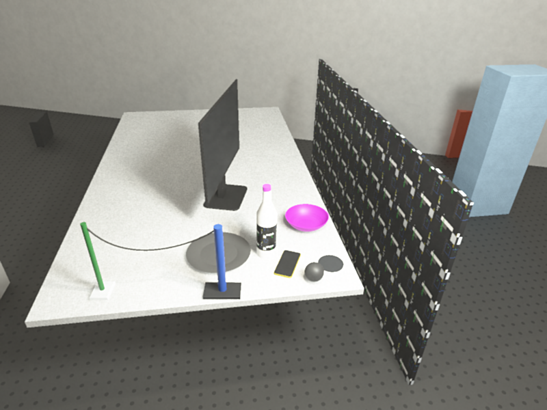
The depth of the spot at column 360, row 211 is 2.22 meters.
The estimated depth of the bottle at column 266, row 226 from the camera is 1.45 meters.
As the crow flies, the phone at column 287, row 264 to the bottle at column 266, row 226 is 0.17 meters.
